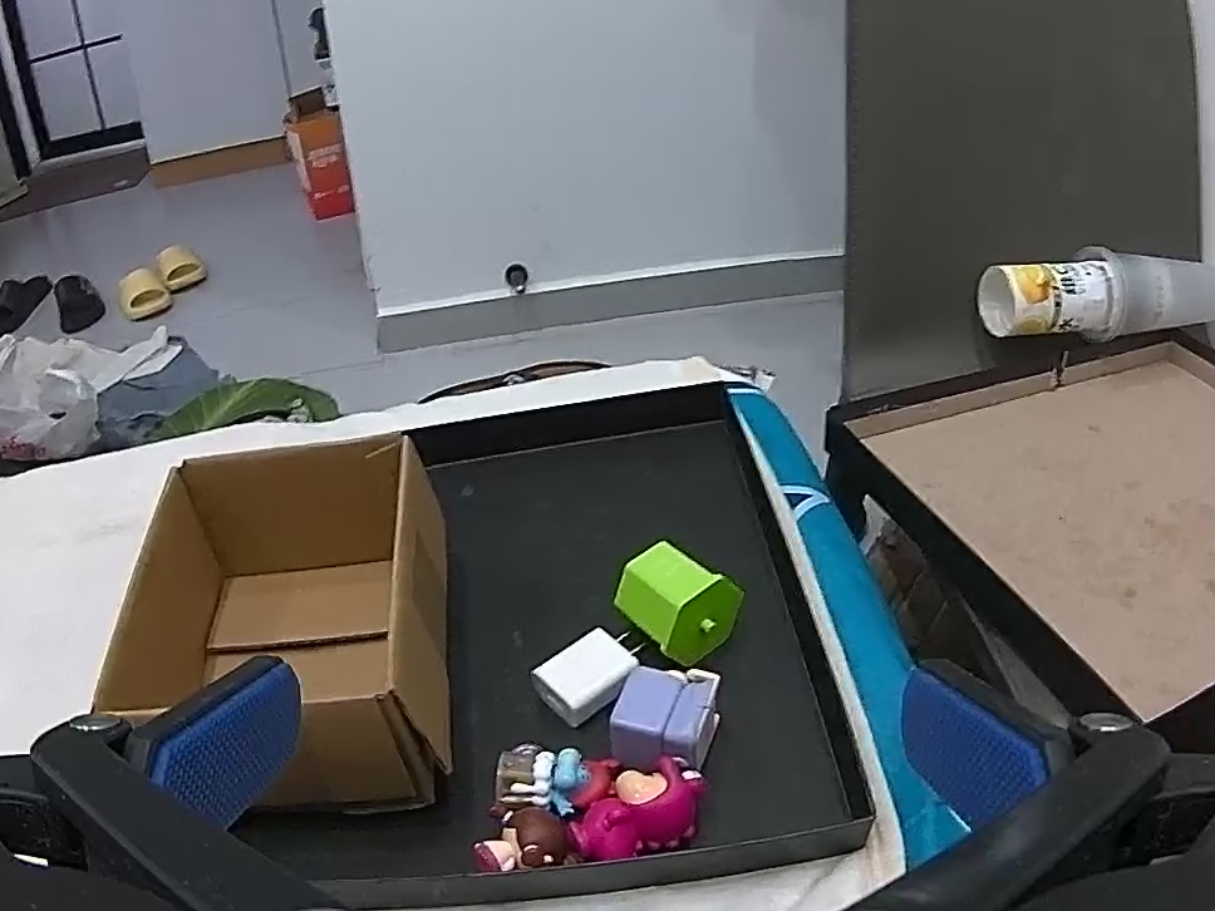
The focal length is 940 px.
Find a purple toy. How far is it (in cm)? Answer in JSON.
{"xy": [667, 713], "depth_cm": 44.3}
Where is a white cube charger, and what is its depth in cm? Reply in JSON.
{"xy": [583, 679], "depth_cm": 49.3}
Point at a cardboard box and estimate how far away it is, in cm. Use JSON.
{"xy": [318, 176], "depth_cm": 218.8}
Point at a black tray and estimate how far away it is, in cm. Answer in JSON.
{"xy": [547, 498], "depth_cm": 64.2}
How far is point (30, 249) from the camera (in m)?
2.36
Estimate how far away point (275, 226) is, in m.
2.24
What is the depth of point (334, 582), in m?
0.58
